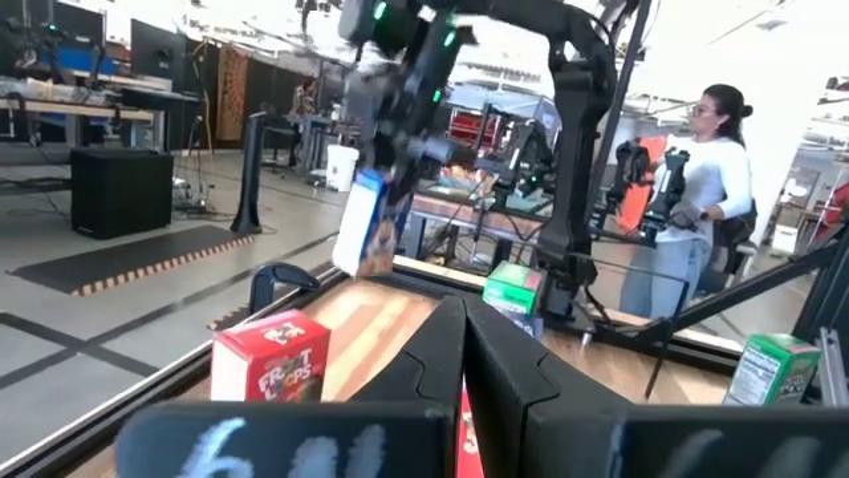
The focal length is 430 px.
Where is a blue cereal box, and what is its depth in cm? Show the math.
Location: (373, 219)
Edges: (357, 276), (386, 177)
Span in pixels = sqrt((386 - 357)^2 + (276 - 177)^2) = 103 px
Actual span ≈ 12.4 cm
Distance = focal length * actual span / span in pixels = 430 * 12.4 / 103 = 51.8 cm
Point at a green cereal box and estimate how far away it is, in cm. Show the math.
Location: (779, 359)
Edges: (739, 361), (804, 388)
Span in pixels = sqrt((804 - 739)^2 + (388 - 361)^2) = 70 px
Actual span ≈ 8.0 cm
Distance = focal length * actual span / span in pixels = 430 * 8.0 / 70 = 49.1 cm
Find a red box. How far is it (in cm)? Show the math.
Location: (269, 352)
Edges: (213, 354), (327, 357)
Span in pixels = sqrt((327 - 213)^2 + (357 - 354)^2) = 114 px
Actual span ≈ 8.2 cm
Distance = focal length * actual span / span in pixels = 430 * 8.2 / 114 = 30.9 cm
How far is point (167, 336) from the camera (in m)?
1.995
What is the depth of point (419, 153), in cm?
46.8
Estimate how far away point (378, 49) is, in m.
0.453
